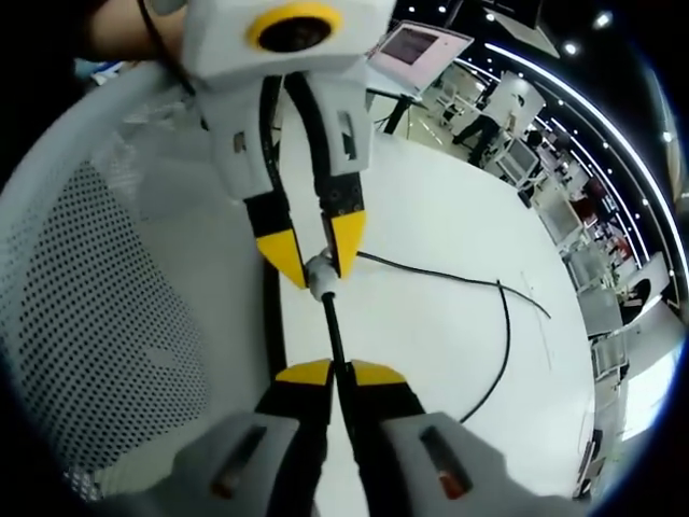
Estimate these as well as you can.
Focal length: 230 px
Prompt: Tell me the distance from the camera to the gland seen at 320,274. Report lengths in millimetres. Leave out the unit.
Response: 136

Prompt: Tell me the distance from the camera to the surface at 418,337. Report lengths in millimetres. Leave out the unit.
Response: 268

Prompt: Tell me the distance from the camera to the surface at 477,245. Report lengths in millimetres. Leave out the unit.
Response: 425

